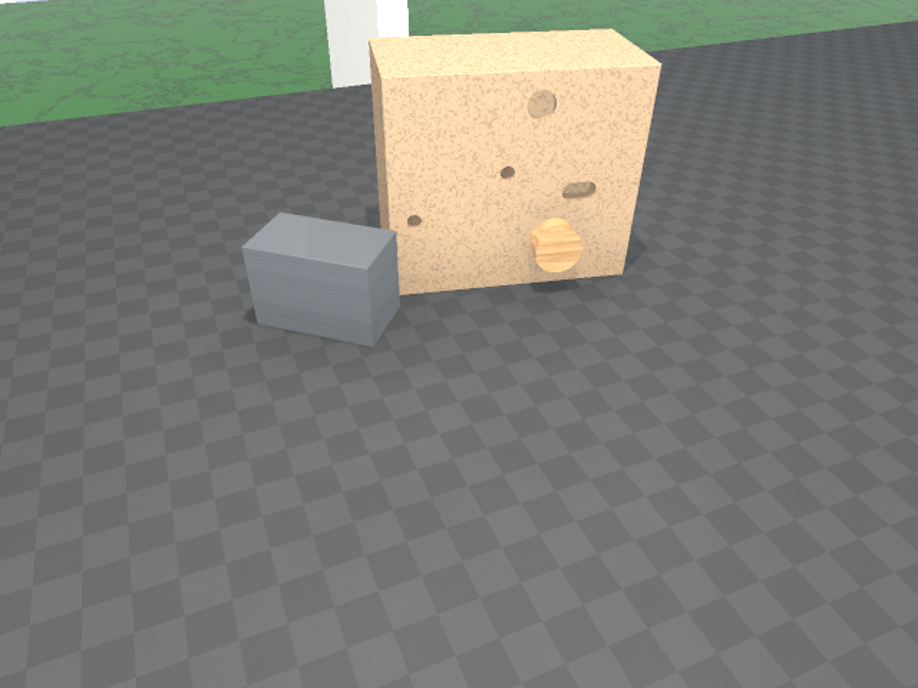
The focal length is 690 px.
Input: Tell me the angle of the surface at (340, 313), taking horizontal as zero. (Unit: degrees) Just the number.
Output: 90
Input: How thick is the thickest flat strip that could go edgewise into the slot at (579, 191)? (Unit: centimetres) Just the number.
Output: 1
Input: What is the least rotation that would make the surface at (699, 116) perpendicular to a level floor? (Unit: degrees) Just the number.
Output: 90
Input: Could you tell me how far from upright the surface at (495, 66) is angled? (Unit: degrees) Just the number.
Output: 88
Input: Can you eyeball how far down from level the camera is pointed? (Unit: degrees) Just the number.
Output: 38
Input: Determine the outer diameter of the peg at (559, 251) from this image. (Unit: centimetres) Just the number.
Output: 3
